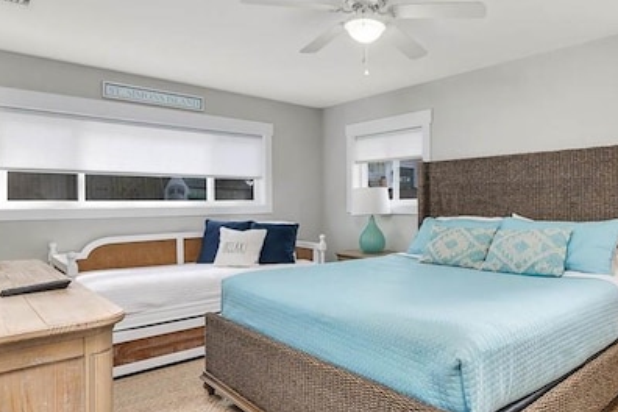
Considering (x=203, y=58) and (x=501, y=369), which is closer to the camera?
(x=501, y=369)

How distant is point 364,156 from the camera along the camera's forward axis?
5194 mm

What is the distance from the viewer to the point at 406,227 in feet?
15.1

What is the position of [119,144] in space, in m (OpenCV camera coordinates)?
(-1.70, -0.55, 4.56)

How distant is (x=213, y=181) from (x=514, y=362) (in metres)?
4.09

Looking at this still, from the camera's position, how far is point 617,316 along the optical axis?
88.9 inches

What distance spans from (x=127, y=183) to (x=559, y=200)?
3911 millimetres

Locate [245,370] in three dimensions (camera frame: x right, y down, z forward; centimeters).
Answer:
(-33, 91, 251)

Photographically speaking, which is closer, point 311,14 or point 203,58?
point 311,14

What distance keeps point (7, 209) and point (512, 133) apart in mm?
4148

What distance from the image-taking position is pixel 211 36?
3.46 meters

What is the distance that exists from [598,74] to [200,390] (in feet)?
11.8

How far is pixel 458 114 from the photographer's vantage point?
4.09 m

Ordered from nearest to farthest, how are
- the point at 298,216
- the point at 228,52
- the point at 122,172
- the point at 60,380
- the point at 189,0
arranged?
the point at 60,380
the point at 189,0
the point at 228,52
the point at 122,172
the point at 298,216

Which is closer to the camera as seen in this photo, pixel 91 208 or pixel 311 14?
pixel 311 14

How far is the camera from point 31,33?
359 cm

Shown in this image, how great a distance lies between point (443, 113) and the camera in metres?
4.23

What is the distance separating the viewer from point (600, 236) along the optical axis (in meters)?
2.65

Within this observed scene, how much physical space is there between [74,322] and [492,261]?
246 centimetres

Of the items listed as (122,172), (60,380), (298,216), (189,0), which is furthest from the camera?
(298,216)

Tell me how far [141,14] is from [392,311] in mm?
2514

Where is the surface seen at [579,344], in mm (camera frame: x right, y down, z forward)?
(1275, 651, 1903)

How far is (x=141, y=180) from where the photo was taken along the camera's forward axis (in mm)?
4740
